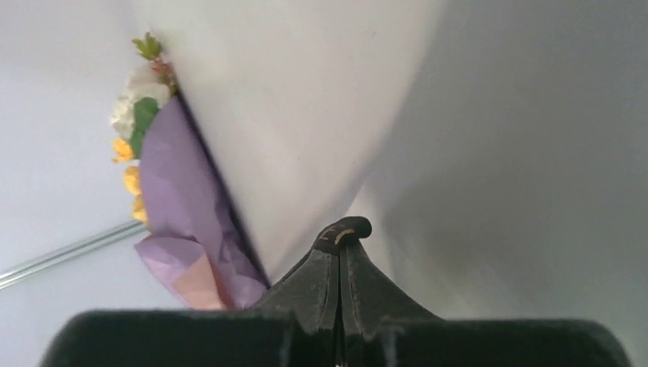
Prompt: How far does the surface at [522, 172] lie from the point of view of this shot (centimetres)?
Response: Maybe 8.5 centimetres.

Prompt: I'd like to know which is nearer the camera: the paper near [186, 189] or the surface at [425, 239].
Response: The surface at [425, 239] is nearer the lens.

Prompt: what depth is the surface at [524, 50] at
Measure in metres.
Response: Depth: 0.074 metres.

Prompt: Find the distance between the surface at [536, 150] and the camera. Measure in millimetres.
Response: The depth is 80 millimetres.

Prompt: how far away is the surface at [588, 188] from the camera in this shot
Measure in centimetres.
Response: 7.2 centimetres or so.

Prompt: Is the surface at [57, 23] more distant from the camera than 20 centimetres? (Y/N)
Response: Y

